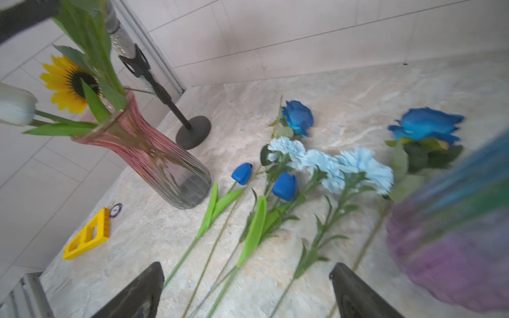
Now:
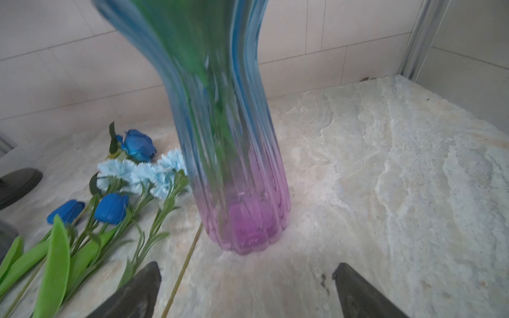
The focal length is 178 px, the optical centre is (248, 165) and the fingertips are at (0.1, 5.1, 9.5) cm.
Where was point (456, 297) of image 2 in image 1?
out of view
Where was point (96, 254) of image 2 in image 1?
[274, 222]
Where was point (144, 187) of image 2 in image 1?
[314, 174]
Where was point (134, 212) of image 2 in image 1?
[300, 193]
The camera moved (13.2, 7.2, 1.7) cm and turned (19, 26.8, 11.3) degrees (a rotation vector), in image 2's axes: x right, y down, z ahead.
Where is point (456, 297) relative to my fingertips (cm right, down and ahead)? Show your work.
Same point in image 1: out of view, so can't triangulate
Depth by eye ≈ 14.7 cm
Right of the camera ≈ 17.3 cm
Down from the camera ≈ 10.2 cm
From the fingertips = (right, down, depth) − fingertips = (17.3, 10.2, 14.7) − (0.1, 5.1, 9.5) = (17.2, 5.1, 5.2) cm
Between the fingers? no
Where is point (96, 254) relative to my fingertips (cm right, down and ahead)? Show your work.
Same point in image 1: (274, 222)
Lens distortion: small
Corrected for the turn = (274, 222) rotated by (-19, -26.8, -11.3) degrees = (206, 303)
Parallax in x = 206 − 96 = 110 px
Pixels from centre = 206 − 248 = -42 px
Depth = (focal length × move right − pixels from centre × move ahead) / parallax = (178 × 13.2 − (-42) × 1.7) / 110 = (2349.6 − (-71.4)) / 110 = 2421 / 110 = 22.0 cm
Right of the camera ≈ -18.8 cm
Down from the camera ≈ 10.2 cm
From the fingertips = (right, down, depth) − fingertips = (-18.8, 10.2, 22.0) − (0.1, 5.1, 9.5) = (-18.9, 5.1, 12.5) cm
Between the fingers? no
